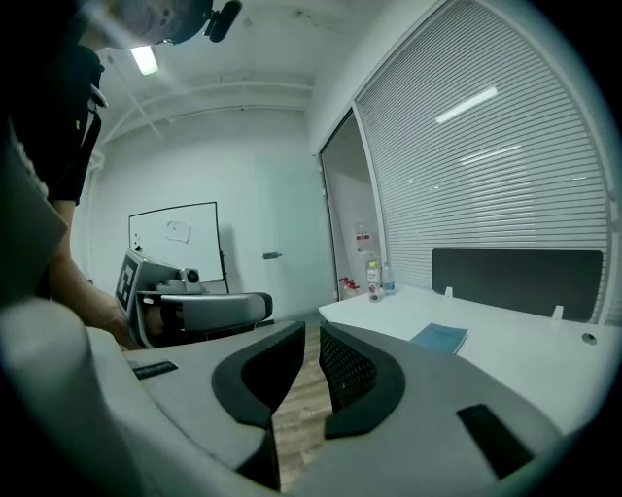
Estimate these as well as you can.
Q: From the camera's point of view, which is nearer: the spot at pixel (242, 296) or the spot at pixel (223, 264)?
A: spot at pixel (242, 296)
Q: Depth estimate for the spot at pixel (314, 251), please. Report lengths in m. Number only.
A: 1.86
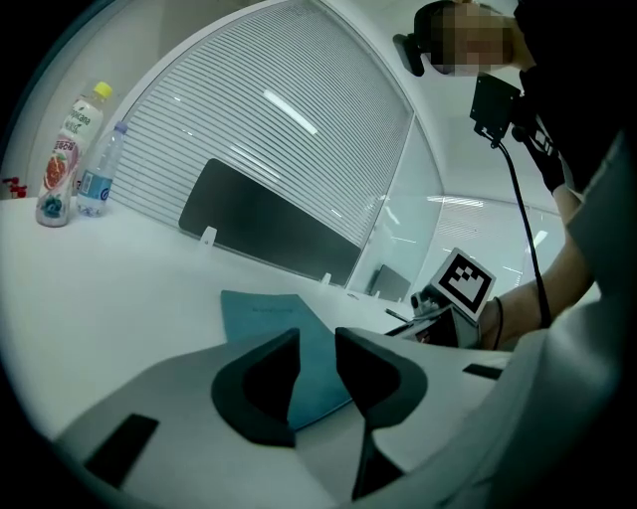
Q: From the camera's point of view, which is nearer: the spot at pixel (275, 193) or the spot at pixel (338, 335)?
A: spot at pixel (338, 335)
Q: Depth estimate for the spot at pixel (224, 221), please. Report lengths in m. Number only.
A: 0.42
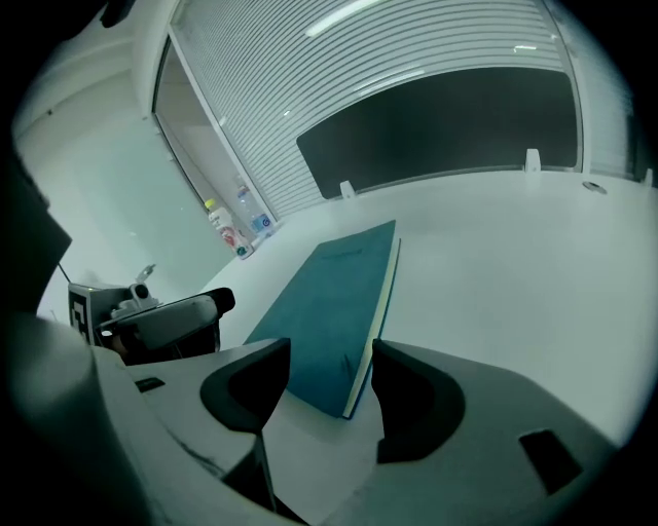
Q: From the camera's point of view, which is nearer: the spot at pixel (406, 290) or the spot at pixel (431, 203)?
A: spot at pixel (406, 290)
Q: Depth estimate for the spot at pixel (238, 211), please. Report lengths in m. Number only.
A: 1.68
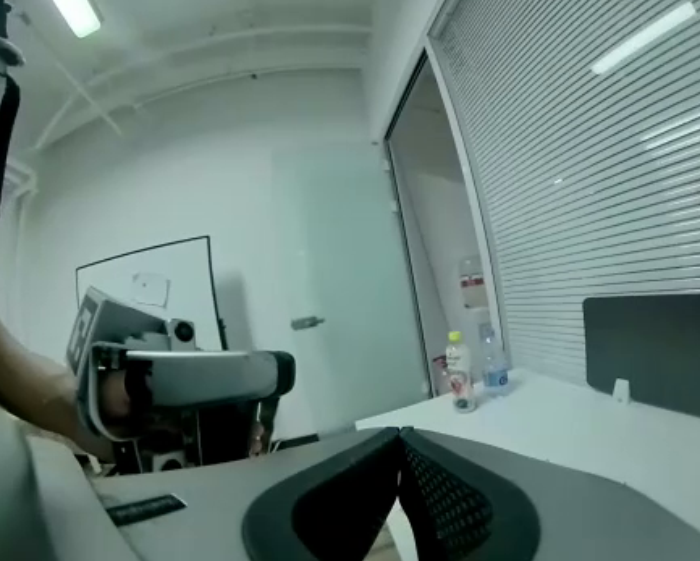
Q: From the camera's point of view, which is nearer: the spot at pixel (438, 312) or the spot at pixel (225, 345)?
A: spot at pixel (225, 345)
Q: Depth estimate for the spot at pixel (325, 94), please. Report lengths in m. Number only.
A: 2.12
